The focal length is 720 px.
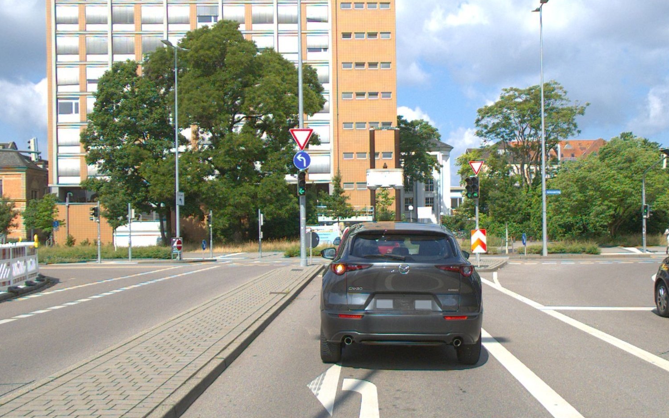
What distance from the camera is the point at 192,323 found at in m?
10.3

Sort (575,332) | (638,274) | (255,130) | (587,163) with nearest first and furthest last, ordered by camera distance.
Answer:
1. (575,332)
2. (638,274)
3. (587,163)
4. (255,130)

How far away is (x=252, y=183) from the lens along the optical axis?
64.4m

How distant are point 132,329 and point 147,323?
62 centimetres

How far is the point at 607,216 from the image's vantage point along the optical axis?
2066 inches

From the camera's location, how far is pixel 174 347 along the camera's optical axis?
8.38 metres

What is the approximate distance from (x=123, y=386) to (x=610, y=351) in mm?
5719

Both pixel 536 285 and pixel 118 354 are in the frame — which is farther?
pixel 536 285

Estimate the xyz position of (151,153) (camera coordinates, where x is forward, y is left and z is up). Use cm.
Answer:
(6380, 1581, 458)

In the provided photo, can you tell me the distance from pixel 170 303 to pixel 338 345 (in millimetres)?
7860

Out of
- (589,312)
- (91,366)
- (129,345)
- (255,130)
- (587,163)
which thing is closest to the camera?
(91,366)

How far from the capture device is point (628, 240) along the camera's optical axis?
57004 millimetres

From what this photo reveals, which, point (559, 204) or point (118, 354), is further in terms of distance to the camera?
point (559, 204)

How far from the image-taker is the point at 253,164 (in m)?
75.0

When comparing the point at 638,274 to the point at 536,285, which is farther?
the point at 638,274

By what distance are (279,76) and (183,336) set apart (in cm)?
5932

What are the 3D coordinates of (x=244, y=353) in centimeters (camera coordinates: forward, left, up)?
(851, 105, -162)

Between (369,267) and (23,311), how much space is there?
30.8 ft

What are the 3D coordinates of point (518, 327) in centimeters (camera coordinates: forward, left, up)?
(1087, -281, -173)

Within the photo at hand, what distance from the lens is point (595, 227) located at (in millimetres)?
64606

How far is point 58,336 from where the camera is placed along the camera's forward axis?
1044 cm

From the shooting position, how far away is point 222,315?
11164 mm

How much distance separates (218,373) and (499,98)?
74.0 m
